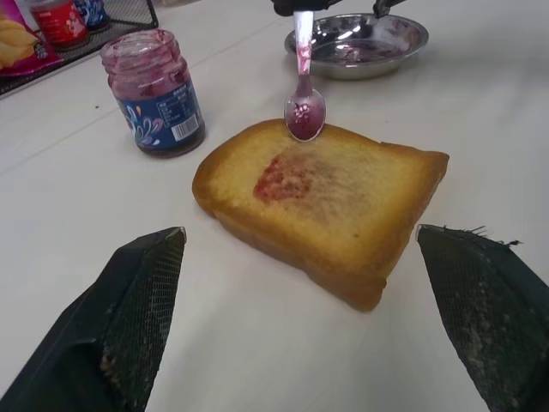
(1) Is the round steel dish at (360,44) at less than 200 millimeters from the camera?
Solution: No
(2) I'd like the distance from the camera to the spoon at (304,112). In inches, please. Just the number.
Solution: 8.9
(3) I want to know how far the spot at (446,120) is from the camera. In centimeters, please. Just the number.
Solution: 26.6
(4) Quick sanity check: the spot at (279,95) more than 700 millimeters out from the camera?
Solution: No
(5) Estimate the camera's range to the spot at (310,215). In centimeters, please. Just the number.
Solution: 18.5
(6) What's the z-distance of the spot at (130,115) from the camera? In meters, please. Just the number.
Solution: 0.246
